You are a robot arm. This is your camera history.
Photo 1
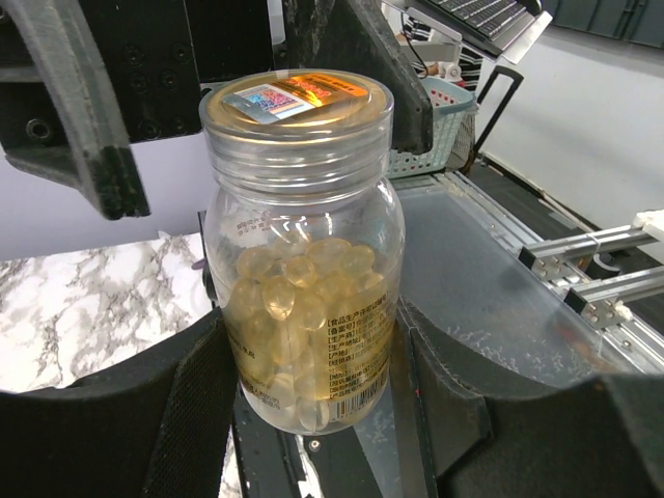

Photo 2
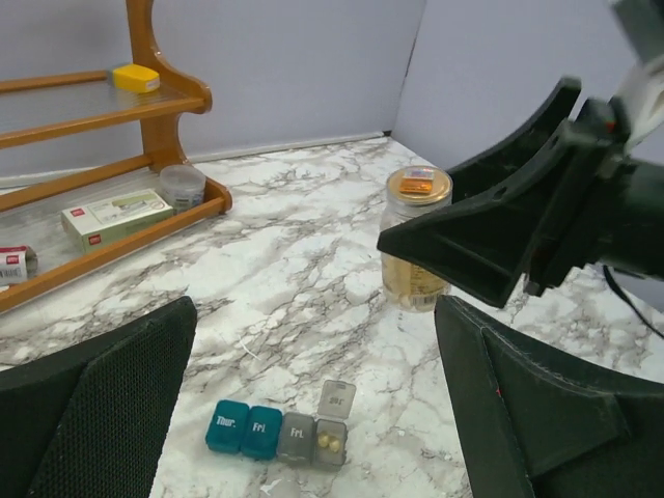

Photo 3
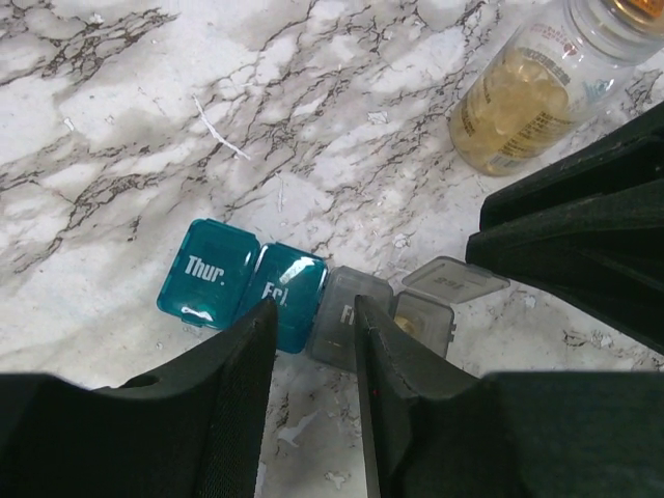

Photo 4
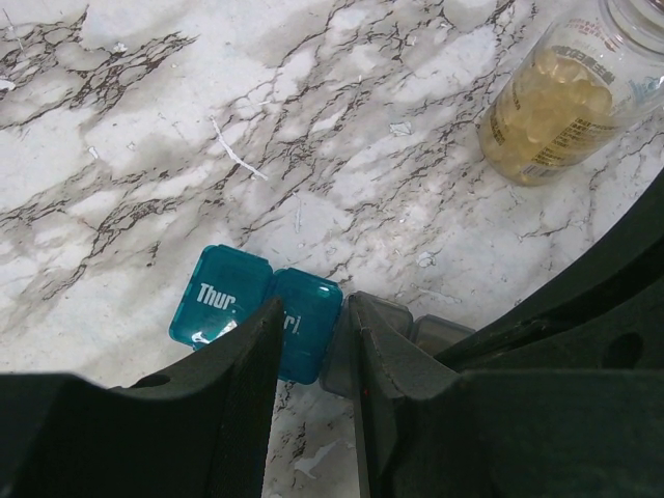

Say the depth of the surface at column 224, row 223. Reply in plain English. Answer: Roughly 0.183 metres from the viewpoint.
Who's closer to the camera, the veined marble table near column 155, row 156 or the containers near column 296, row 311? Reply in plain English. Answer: The containers is closest.
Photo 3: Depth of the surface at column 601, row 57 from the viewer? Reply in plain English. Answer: 0.144 metres, roughly.
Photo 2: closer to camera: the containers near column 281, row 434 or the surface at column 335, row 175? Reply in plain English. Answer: The containers near column 281, row 434 is closest.
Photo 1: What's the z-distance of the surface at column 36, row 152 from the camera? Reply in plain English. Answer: 0.112 metres or so.
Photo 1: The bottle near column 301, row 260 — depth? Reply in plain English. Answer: Estimated at 0.087 metres.
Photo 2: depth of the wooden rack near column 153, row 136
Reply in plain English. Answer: 0.612 metres or so.
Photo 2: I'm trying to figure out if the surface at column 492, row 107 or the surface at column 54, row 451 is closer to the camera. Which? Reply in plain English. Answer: That would be the surface at column 54, row 451.
